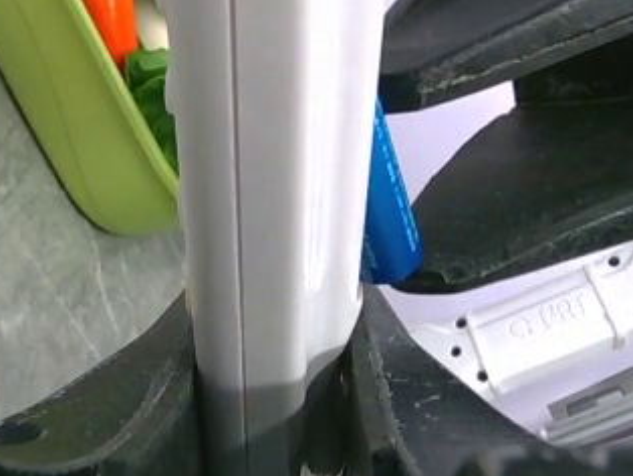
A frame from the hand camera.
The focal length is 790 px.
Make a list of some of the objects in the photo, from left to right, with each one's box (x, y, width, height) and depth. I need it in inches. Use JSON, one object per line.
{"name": "green leafy vegetable", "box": [125, 50, 54, 123], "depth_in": 19.5}
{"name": "blue plastic object", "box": [363, 99, 60, 185], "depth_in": 4.4}

